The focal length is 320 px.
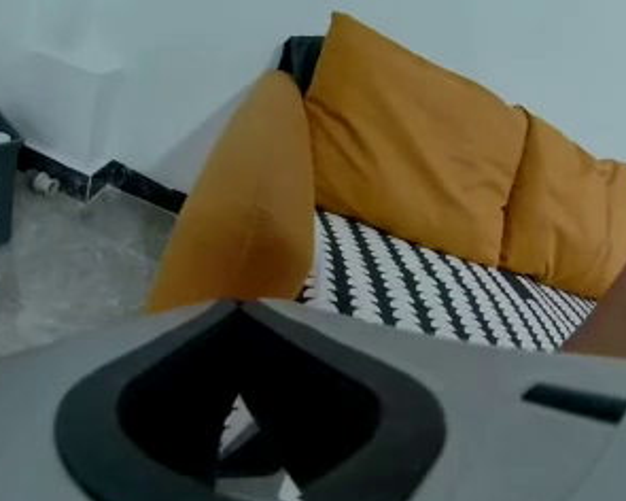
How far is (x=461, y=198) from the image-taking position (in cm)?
61.2

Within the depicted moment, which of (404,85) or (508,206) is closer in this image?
(404,85)

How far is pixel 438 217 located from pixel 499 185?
17.1 cm

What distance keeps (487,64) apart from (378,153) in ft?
1.534

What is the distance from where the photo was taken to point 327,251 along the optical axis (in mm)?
470

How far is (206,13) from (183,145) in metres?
0.374

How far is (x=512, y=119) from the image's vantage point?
627 millimetres

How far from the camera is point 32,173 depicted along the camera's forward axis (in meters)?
0.762

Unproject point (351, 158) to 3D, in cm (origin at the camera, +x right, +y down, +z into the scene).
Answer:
(7.1, -15.8, 55.3)

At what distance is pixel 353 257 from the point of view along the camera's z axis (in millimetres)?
490

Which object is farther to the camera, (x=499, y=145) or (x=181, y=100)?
(x=181, y=100)

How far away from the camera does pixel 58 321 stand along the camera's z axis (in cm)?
60.3

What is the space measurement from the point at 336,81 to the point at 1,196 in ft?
2.533

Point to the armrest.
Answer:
(247, 196)

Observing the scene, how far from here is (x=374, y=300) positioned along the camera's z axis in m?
0.432

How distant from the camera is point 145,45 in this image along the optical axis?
623mm

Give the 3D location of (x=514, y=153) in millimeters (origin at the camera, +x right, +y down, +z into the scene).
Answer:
(445, -181, 648)
